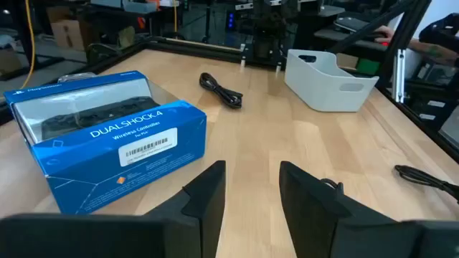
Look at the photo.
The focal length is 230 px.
> Must the jaws be moved left so they line up with the box at (101, 158)?
Yes.
> How far ahead of the fingertips, along the approach axis, is the box at (101, 158)? Reply in plain English.
The axial distance from the jaws to the box at (101, 158) is 93mm.
> What direction, left or right, puts the gripper in line with the white bin at (333, 92)? Reply in plain English.
Relative to the end effector, the white bin at (333, 92) falls on the right.
> If we only count the gripper's forward direction, how far is the white bin at (333, 92) from the fingertips? Reply in plain English.
Depth-wise, along the approach, the white bin at (333, 92) lies in front of the fingers by 370mm.
